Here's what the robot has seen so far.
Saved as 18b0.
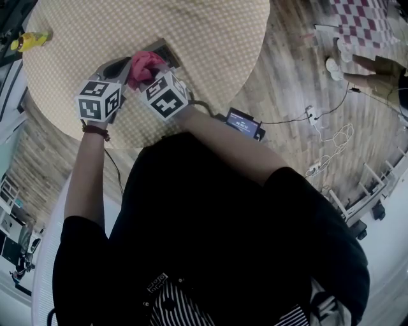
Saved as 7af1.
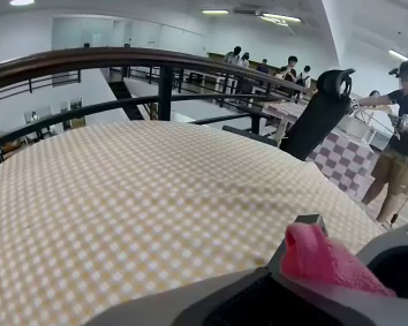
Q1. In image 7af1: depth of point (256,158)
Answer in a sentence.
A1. From the lens, point (256,158) is about 0.494 meters away.

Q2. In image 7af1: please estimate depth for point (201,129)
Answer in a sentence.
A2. Point (201,129) appears at a camera distance of 0.634 meters.

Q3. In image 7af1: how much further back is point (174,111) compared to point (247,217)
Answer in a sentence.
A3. Relative to point (247,217), point (174,111) is further back by 4.676 meters.

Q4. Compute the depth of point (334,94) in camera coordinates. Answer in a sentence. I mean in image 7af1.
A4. Point (334,94) is at a depth of 0.657 meters.

